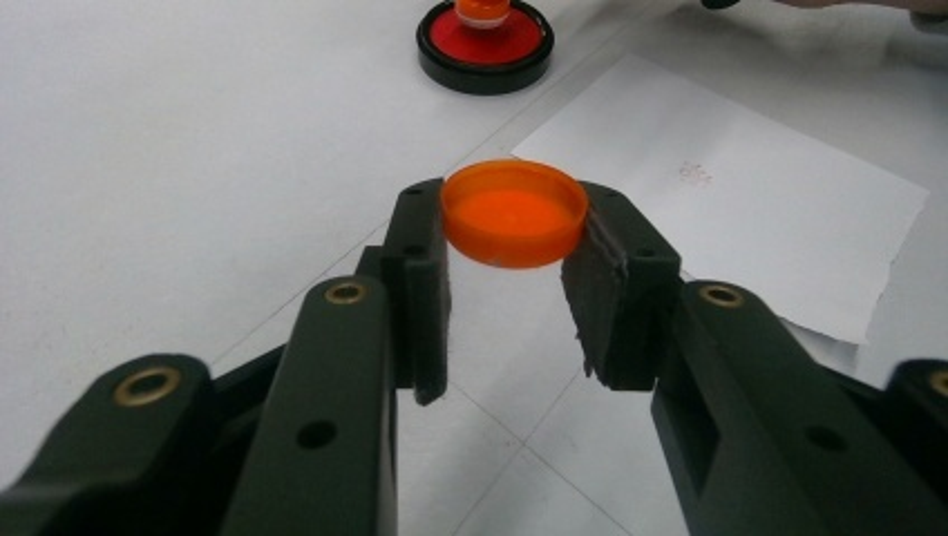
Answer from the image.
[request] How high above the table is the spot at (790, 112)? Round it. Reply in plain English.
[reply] It's 0.00 m up.
